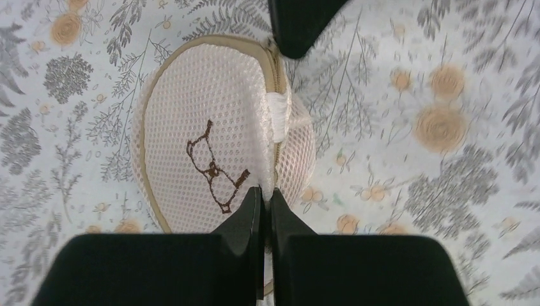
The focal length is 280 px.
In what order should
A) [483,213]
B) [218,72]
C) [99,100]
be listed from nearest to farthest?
1. [218,72]
2. [483,213]
3. [99,100]

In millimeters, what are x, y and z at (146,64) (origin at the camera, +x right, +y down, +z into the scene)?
(-133, -94, 294)

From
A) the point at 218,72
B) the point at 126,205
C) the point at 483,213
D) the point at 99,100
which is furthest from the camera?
the point at 99,100

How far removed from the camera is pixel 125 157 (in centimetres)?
28.4

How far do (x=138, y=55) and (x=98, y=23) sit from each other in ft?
0.229

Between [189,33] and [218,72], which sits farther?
[189,33]

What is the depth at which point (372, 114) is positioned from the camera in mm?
247

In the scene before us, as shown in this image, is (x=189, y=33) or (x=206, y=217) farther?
(x=189, y=33)

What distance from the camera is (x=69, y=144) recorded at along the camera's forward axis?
29.7 cm

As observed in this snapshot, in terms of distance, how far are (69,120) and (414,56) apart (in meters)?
0.360

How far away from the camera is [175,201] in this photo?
18.5cm

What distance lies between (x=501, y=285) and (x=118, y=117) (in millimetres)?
380

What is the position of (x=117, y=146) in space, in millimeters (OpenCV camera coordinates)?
(-160, -6, 287)

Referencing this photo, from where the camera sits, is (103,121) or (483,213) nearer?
(483,213)

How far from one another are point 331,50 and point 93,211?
28.9 cm

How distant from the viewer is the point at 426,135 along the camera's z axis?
0.237 meters

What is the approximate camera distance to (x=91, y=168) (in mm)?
288

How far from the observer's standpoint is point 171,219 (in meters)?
0.188

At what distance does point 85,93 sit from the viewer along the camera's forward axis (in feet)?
0.991

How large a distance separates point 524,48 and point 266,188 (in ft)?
0.867

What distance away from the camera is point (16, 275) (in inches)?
11.28

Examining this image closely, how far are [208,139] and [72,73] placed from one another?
24.7 cm

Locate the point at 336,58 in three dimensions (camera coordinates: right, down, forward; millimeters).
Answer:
(63, -89, 260)
